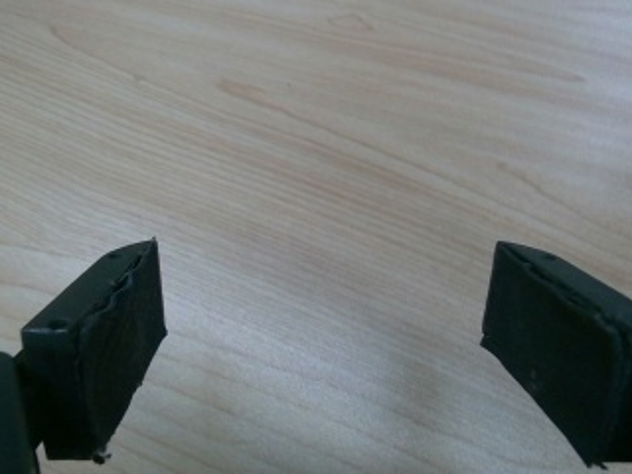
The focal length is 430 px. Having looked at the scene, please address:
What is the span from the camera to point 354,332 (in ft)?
0.445

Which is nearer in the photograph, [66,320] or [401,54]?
[66,320]

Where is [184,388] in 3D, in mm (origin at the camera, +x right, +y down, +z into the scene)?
(-39, 45, 125)

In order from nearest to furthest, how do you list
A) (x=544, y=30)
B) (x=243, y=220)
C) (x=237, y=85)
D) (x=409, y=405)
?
(x=409, y=405) → (x=243, y=220) → (x=237, y=85) → (x=544, y=30)

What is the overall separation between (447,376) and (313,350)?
0.041 metres

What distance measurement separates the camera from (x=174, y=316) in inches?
5.30

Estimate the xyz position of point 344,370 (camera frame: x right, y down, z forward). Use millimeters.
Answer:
(8, 40, 130)

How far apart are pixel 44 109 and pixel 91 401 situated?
0.153m

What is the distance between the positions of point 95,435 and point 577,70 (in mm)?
219

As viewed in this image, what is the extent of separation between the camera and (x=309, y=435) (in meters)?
0.122

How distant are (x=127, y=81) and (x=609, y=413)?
19.2cm

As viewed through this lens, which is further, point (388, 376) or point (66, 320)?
point (388, 376)

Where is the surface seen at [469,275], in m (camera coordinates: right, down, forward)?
(0.051, 0.013, 0.146)

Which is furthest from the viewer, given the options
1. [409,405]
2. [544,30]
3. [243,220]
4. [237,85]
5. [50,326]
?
[544,30]

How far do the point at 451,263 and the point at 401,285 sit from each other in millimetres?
19

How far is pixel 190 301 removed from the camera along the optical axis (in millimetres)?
137

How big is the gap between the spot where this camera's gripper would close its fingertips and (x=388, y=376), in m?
0.043

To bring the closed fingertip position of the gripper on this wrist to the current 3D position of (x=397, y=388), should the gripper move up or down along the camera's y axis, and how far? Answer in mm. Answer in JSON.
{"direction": "down", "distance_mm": 36}

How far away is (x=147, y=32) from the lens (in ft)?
0.632

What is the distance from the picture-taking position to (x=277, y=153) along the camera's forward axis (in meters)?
0.165

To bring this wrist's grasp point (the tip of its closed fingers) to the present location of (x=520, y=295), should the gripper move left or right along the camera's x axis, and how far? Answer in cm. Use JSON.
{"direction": "right", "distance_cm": 3.9}

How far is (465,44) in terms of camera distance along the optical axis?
19.6 cm

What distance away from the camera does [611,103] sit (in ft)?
0.601

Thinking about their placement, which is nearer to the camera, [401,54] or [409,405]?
[409,405]

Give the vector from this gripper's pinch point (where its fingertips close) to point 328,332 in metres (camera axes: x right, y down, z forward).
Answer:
(0.003, 0.022, 0.022)

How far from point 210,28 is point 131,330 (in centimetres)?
16.4

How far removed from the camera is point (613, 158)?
171 mm
